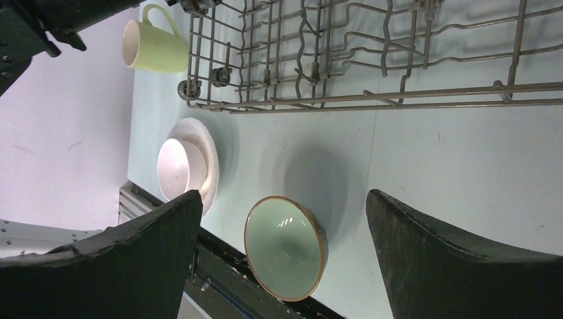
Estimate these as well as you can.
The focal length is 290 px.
<question>If you stretched a string from the spot at pixel x=70, y=191 straight to the spot at pixel x=176, y=127, how long would it be? A rough figure will do.</question>
<answer>422 mm</answer>
<question>Now determine: the spot at pixel x=267, y=189 or the spot at pixel x=354, y=101, which is farther from the camera?</question>
<answer>The spot at pixel x=267, y=189</answer>
<question>Would you say the spot at pixel x=276, y=282 is behind the spot at pixel x=176, y=127, depth-wise, from the camera's view? True or false?</question>
<answer>False</answer>
<question>Depth order question: does the spot at pixel x=70, y=191 come after the spot at pixel x=262, y=272 going away from the camera? True or false?</question>
<answer>True</answer>
<question>the depth at the spot at pixel x=288, y=44? A rough figure will do.</question>
<answer>395 mm</answer>
<question>How far is it from the spot at pixel x=288, y=44 over to the spot at pixel x=267, y=189? A rough figure will do.</question>
<answer>208 mm</answer>
<question>Estimate the distance that separates the spot at pixel x=262, y=272 and the spot at pixel x=354, y=101. A rough figure will do.</question>
<answer>239 mm</answer>
